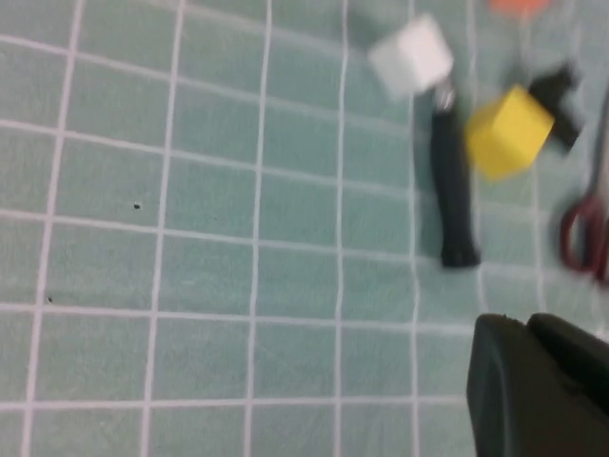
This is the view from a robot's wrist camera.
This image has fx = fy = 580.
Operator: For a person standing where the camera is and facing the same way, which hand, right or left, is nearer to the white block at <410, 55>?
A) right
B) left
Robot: A
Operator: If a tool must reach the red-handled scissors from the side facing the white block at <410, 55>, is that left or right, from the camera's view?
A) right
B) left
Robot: B
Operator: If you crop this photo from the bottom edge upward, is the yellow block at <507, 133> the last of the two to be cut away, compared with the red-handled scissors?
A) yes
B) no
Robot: A
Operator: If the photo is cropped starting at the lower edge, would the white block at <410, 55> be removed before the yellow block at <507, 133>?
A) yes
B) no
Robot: B
